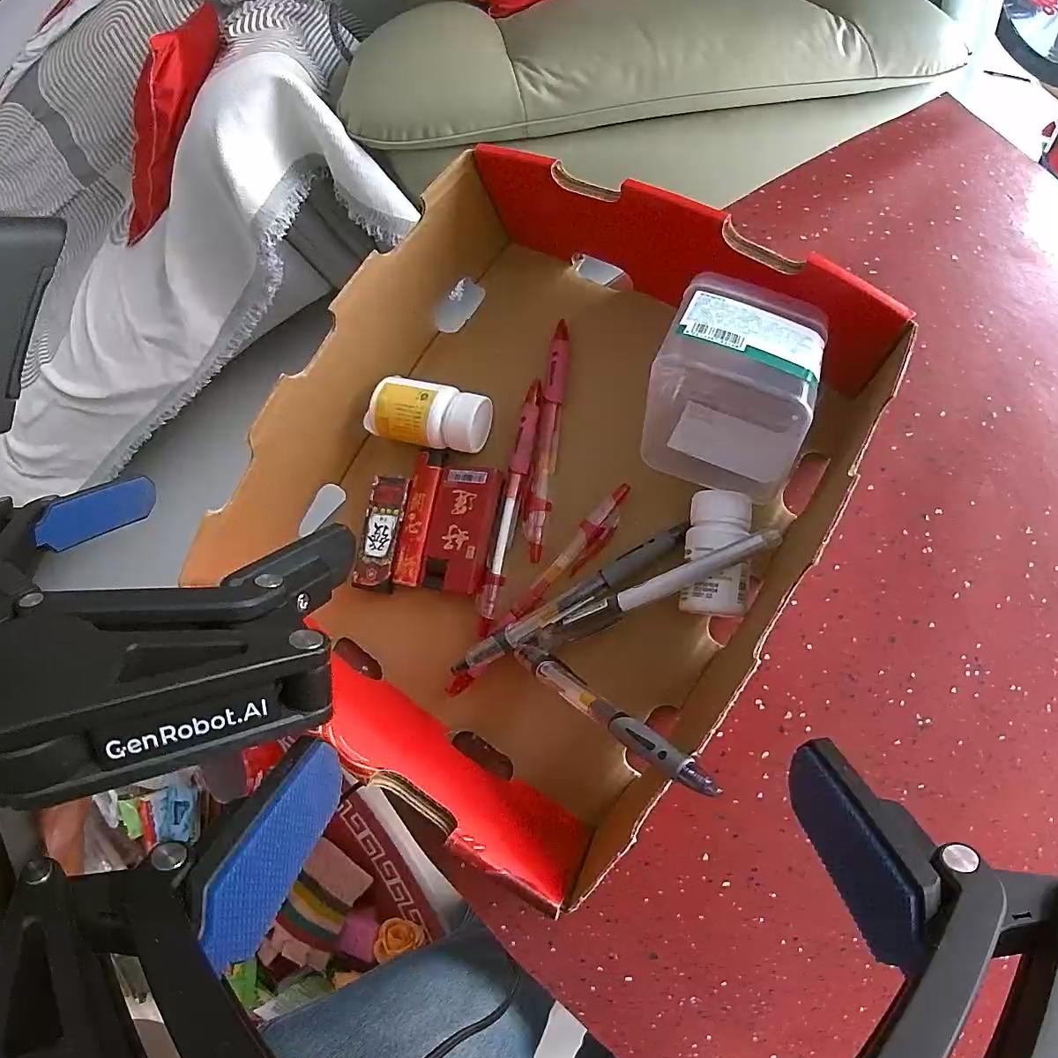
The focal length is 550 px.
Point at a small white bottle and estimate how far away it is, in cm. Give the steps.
Position in the image: (422, 413)
Opposite edges: (422, 446), (435, 383)
Size in pixels = √((435 − 422)² + (446 − 383)²) = 64 px
Real size ≈ 3.3 cm
Distance = focal length × real size ÷ size in pixels = 550 × 3.3 ÷ 64 = 28.4 cm
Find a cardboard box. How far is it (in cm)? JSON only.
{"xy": [505, 222], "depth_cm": 27.7}
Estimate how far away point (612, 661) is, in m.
0.266
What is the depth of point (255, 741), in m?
0.088
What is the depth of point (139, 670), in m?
0.080
